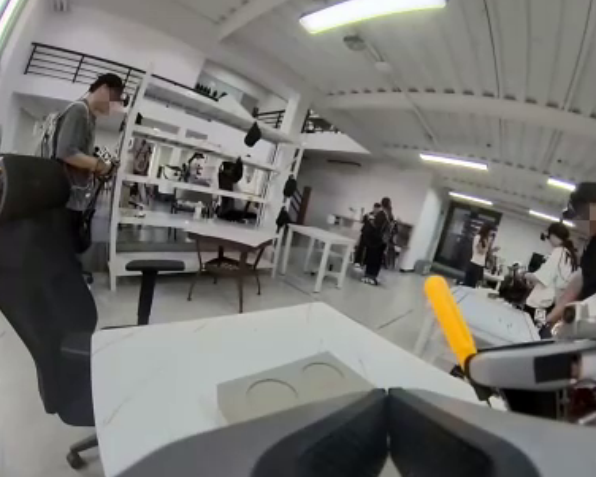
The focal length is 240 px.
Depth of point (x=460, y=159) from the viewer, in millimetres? 3159 millimetres
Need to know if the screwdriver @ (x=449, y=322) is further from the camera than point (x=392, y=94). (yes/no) No
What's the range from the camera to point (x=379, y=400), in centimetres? 8.6 centimetres
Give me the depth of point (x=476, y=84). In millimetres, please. 1962 millimetres
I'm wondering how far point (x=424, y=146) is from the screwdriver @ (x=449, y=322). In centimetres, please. 505.5 centimetres
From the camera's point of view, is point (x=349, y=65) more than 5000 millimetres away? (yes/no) No
